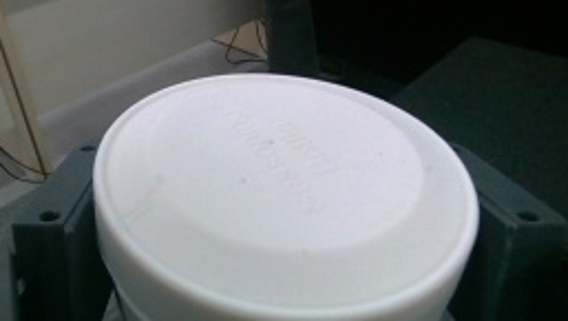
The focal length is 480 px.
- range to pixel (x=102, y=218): 6.8 centimeters.
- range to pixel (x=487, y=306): 8.2 centimeters.
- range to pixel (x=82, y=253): 7.4 centimeters.
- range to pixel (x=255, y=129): 8.5 centimeters.
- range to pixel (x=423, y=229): 7.2 centimeters.
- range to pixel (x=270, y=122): 8.8 centimeters.
